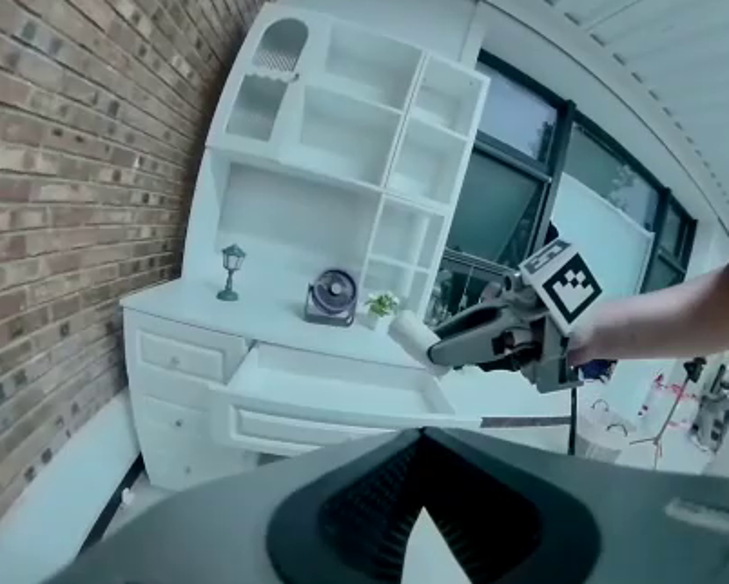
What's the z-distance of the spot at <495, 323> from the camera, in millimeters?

258 millimeters

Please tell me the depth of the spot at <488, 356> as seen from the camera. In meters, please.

0.252 meters

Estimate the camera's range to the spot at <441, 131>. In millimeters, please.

998 millimeters

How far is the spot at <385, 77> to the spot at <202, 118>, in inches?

32.9 inches

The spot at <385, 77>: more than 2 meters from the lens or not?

no

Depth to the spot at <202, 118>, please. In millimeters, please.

1001 millimeters

